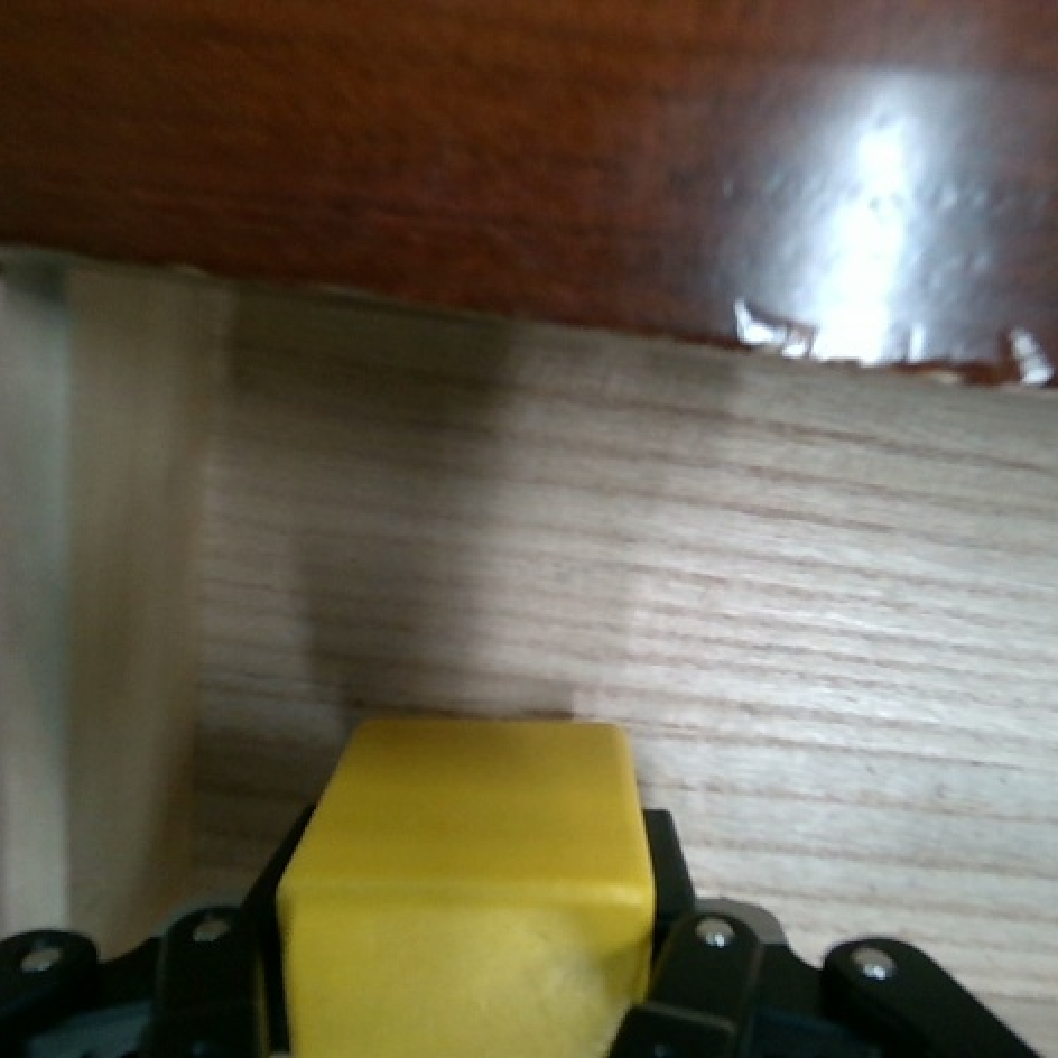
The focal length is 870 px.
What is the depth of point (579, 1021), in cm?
11.5
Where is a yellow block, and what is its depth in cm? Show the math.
Position in the image: (467, 891)
Endpoints: (279, 897), (653, 897)
Size in pixels = 653 - 279 = 374 px
True size ≈ 4.9 cm
Distance from the camera = focal length × true size / size in pixels = 870 × 4.9 / 374 = 11.4 cm
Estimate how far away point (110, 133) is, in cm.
8.5
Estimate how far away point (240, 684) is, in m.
0.182
